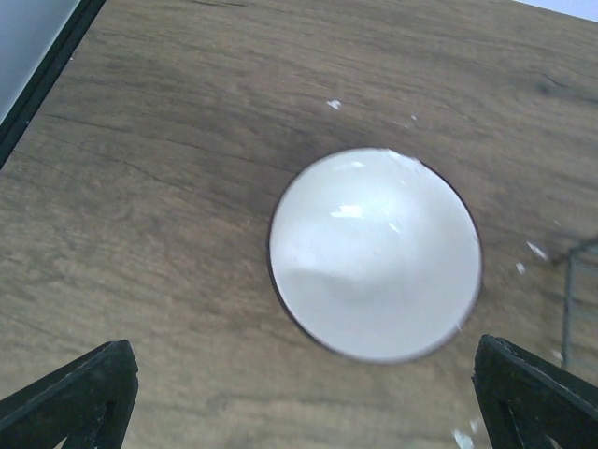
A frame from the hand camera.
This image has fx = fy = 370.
What would you say the width of the small white bowl is? A rough figure will do. Tell me briefly.
=> Best guess: 110 mm.
How far is the small white bowl from where the picture was taken? A rough figure will do. Tell me briefly.
=> About 240 mm.
